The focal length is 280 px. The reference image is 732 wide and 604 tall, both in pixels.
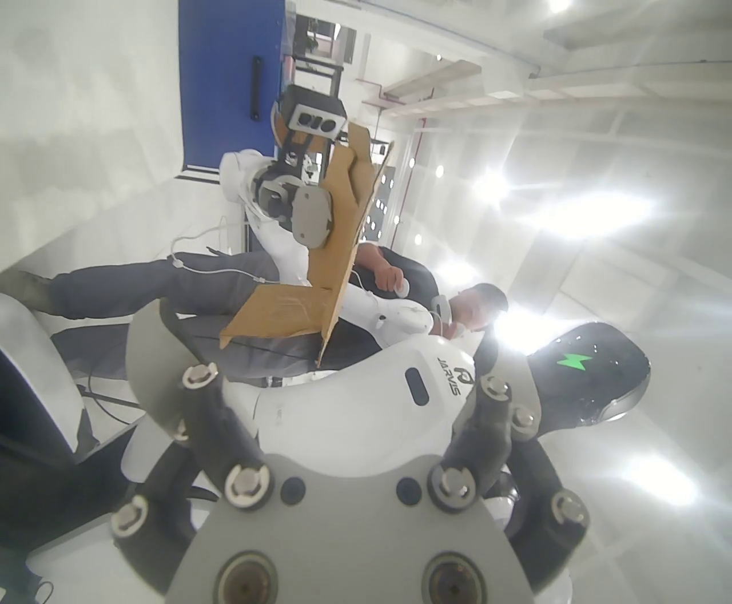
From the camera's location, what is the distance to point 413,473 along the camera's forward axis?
0.210 feet

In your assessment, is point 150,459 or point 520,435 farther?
point 150,459

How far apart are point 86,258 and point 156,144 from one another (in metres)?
1.134

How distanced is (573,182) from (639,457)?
3791mm

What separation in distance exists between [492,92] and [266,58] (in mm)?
5762

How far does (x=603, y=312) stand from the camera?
3.755 m

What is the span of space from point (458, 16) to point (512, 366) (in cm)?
616.4

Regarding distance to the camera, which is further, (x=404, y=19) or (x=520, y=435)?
(x=404, y=19)

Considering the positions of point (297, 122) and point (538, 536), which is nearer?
point (538, 536)

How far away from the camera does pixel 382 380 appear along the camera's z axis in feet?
1.510

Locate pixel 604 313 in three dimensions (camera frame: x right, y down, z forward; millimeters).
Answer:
(3554, 158, 3743)

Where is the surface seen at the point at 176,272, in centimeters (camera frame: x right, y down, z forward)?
(-58.8, -9.8, 88.7)

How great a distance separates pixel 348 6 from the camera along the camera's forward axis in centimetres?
404.7

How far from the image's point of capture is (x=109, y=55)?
1.021 feet

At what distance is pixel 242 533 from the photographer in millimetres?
51

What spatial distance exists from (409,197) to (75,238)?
24.353ft

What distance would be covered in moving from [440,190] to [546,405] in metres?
6.843

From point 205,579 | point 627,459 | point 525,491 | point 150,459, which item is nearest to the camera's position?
point 205,579

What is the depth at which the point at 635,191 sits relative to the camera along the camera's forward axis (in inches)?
131.37

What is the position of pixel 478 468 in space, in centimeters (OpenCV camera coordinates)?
(3.1, 4.2, 6.8)

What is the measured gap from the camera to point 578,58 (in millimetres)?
3764

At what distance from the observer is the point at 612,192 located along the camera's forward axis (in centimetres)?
357.5

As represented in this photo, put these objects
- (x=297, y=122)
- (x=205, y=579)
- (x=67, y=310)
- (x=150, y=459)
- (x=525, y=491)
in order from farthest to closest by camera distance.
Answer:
(x=67, y=310)
(x=150, y=459)
(x=297, y=122)
(x=525, y=491)
(x=205, y=579)
